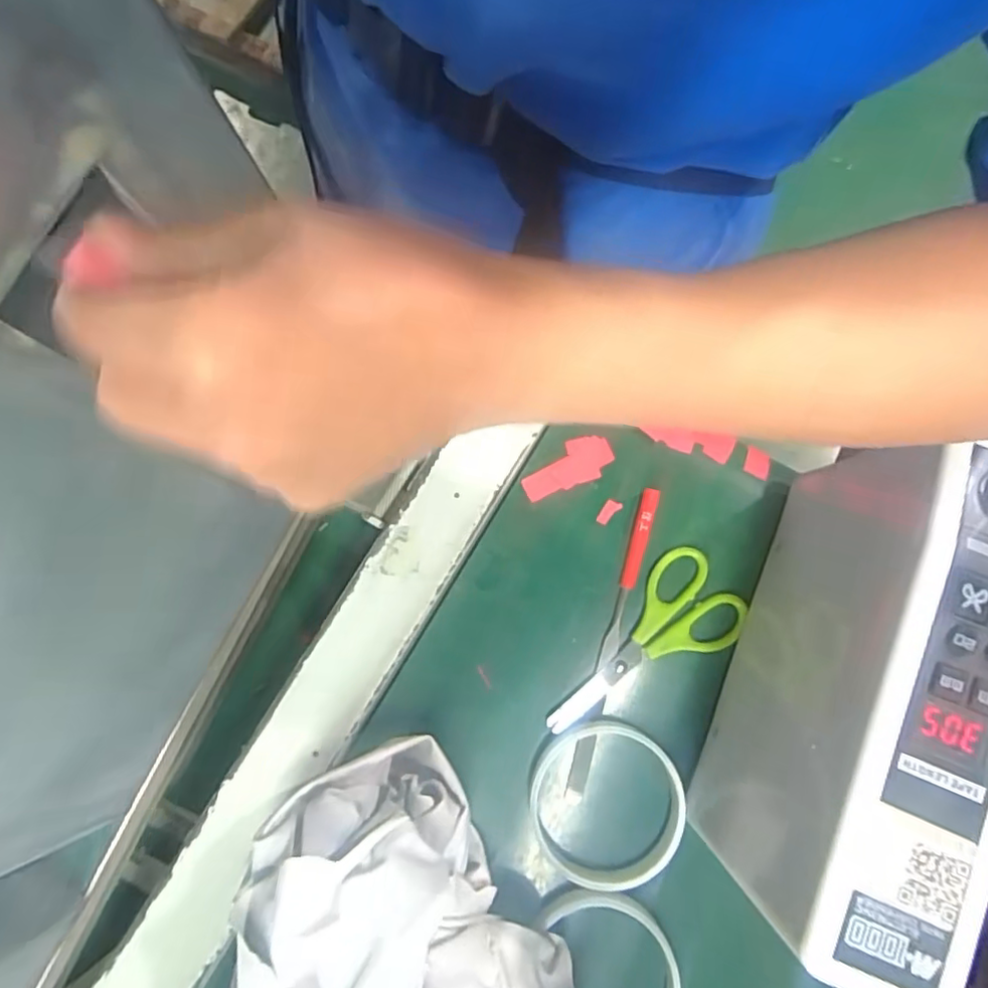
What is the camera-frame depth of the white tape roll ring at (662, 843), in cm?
34.2
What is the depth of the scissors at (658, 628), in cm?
35.9
